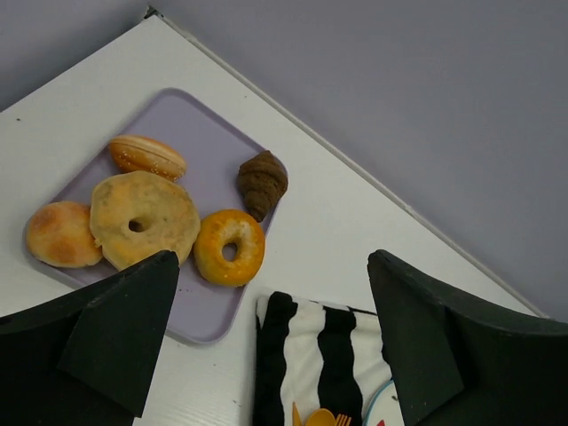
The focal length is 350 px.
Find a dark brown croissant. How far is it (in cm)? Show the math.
Position in the image: (264, 182)
Opposite edges: (241, 164), (278, 201)
Size in the image = √((278 − 241)² + (201 − 164)²) = 52 px
Physical size ≈ 7.0 cm
Distance from the camera = focal length × physical size ÷ size in the image = 350 × 7.0 ÷ 52 = 47.1 cm
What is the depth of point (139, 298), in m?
0.112
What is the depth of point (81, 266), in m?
0.307
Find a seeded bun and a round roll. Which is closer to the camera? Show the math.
Seeded bun: at (148, 155), depth ≈ 37.6 cm
Round roll: at (61, 234), depth ≈ 29.7 cm
Depths: 29.7 < 37.6
Closer: round roll
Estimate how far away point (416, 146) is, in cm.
64.2
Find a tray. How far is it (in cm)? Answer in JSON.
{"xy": [214, 163], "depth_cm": 48.2}
